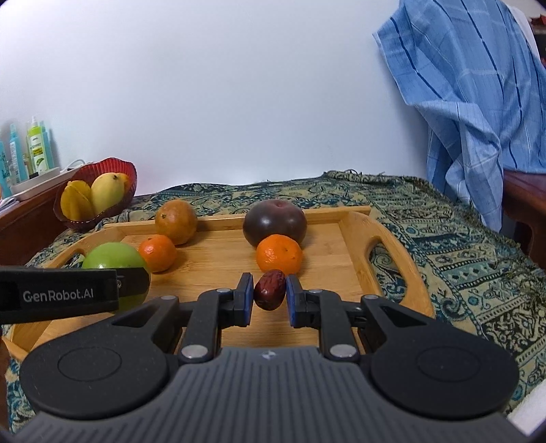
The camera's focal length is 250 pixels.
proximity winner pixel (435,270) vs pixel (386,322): Pixel (386,322).
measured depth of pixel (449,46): 379mm.
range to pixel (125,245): 178mm.
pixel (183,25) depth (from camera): 508mm.
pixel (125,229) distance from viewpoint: 330mm.
